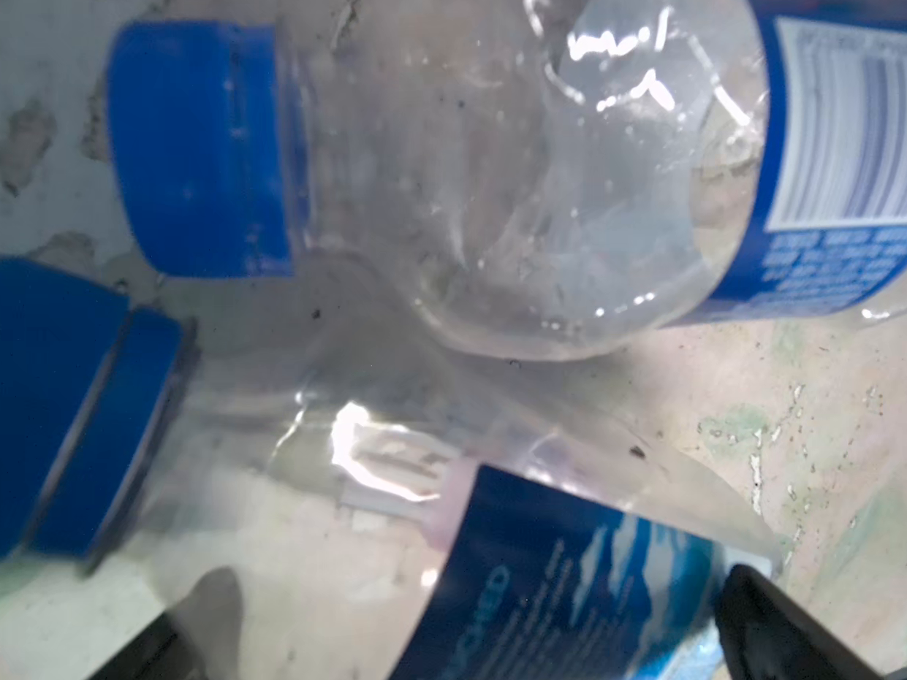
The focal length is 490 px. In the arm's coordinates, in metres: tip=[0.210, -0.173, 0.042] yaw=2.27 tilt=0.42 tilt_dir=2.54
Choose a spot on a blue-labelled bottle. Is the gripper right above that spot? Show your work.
Blue-labelled bottle: pixel (763, 93)
Spot straight below the gripper: (414, 473)
Error right in the picture ≈ 0.029 m
Error up in the picture ≈ 0.083 m
Picture right, in the arm's axes = (cos(yaw), sin(yaw)) = (cos(2.27), sin(2.27)) = (-0.644, 0.765)
Picture up, in the arm's axes = (-sin(yaw), cos(yaw)) = (-0.765, -0.644)
Move = error right * picture right + error up * picture up = 0.029 * (-0.644, 0.765) + 0.083 * (-0.765, -0.644) = (-0.082, -0.031) m
New position = tip + move = (0.210, -0.173) + (-0.082, -0.031) = (0.128, -0.204) m
Length of the move = sqrt((-0.082)^2 + (-0.031)^2) = 0.088 m
Lined up (within 0.02 m)? 0.088 >= 0.02, so no
